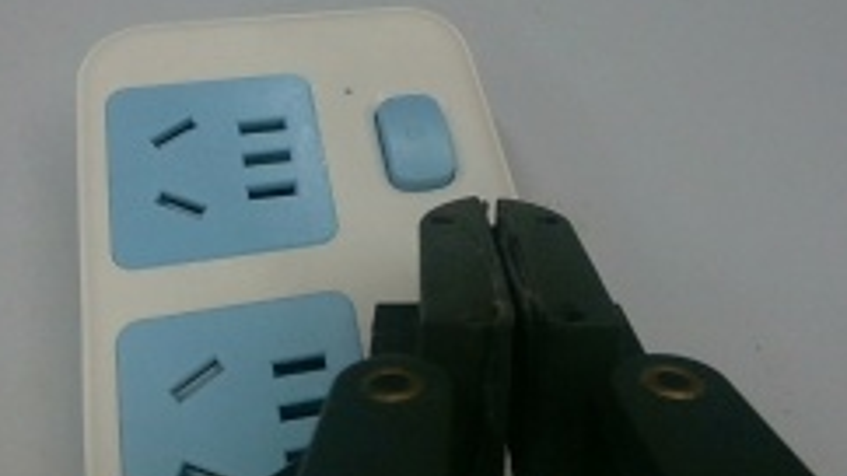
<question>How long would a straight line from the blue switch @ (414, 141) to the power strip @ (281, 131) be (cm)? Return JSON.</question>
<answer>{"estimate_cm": 2.2}</answer>
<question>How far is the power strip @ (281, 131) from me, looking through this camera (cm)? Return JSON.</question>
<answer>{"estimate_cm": 12.7}</answer>
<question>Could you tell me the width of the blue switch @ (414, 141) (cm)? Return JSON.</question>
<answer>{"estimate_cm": 1.2}</answer>
